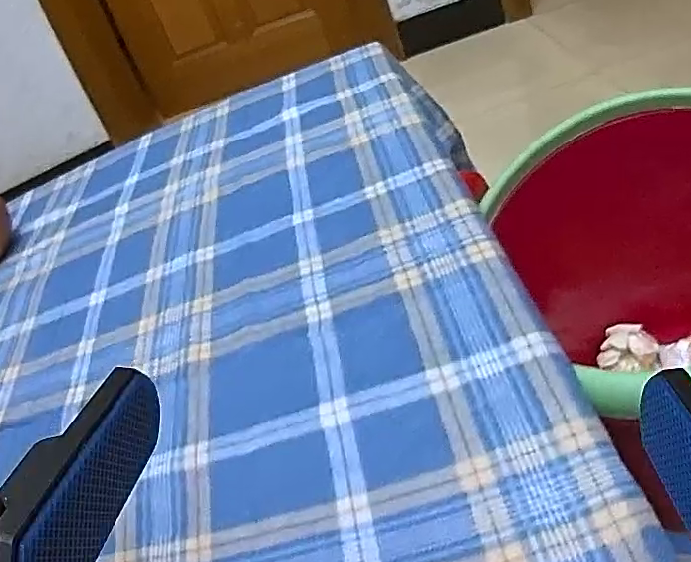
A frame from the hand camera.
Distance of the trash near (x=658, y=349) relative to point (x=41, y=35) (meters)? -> 1.831 m
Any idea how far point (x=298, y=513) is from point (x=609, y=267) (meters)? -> 0.334 m
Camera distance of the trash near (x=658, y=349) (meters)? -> 0.467 m
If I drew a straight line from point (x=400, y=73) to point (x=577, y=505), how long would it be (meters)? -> 0.401 m
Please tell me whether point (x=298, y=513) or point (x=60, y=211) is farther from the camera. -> point (x=60, y=211)
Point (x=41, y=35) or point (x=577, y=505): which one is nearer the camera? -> point (x=577, y=505)
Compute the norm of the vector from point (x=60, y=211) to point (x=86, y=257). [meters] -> 0.115 m
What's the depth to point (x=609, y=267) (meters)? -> 0.453 m
